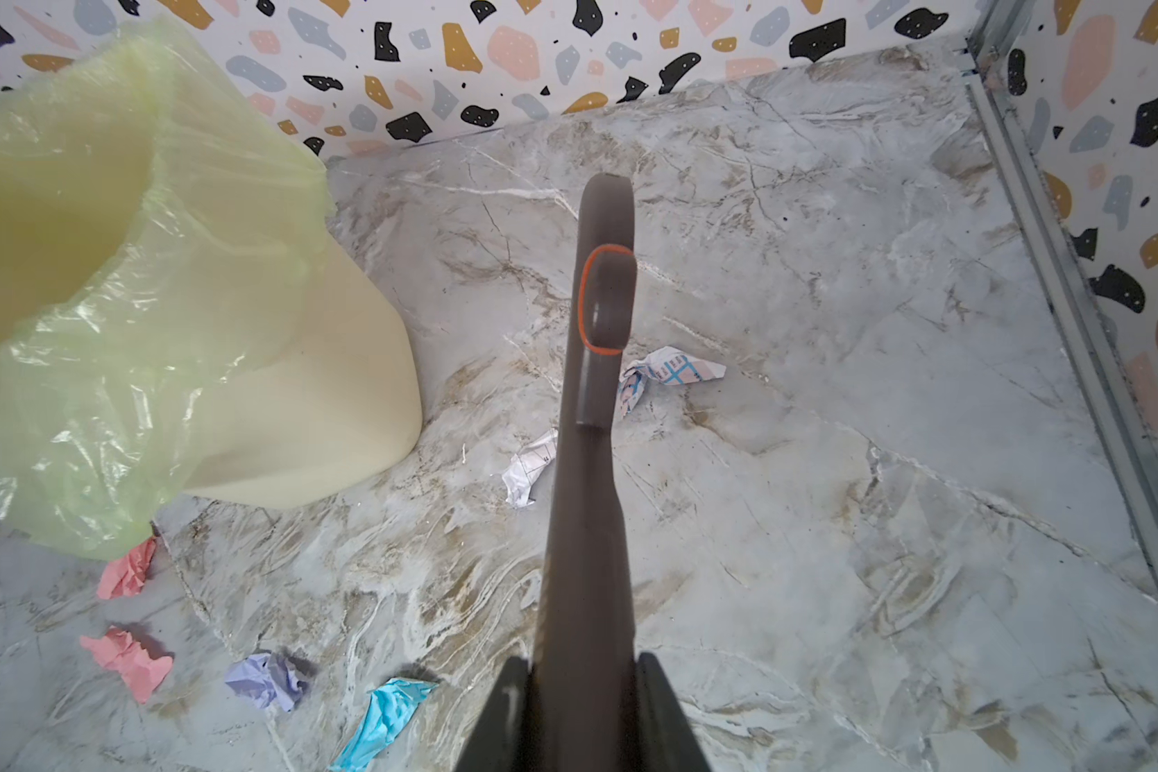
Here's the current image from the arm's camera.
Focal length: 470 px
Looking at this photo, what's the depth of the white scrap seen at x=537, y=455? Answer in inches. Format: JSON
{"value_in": 15.3}
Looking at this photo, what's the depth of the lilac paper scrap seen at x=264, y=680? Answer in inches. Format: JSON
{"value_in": 15.6}
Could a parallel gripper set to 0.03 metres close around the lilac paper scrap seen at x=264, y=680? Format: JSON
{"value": false}
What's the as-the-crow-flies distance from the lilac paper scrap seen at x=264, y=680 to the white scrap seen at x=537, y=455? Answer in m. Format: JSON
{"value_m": 0.293}
